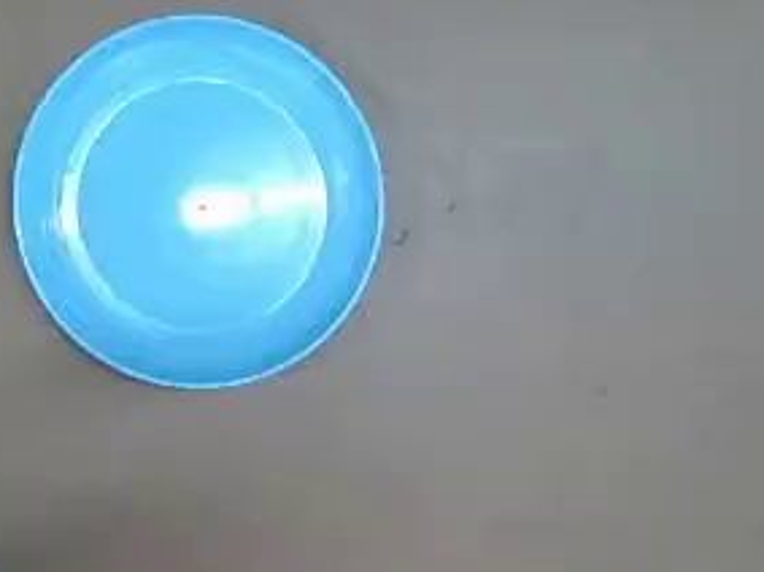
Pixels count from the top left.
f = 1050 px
- How wide is the light sky-blue plastic plate, so I know how far to open the claw?
- About 19.8 centimeters across.
- What distance is the light sky-blue plastic plate from the camera at?
- Roughly 57.6 centimeters from the viewpoint.
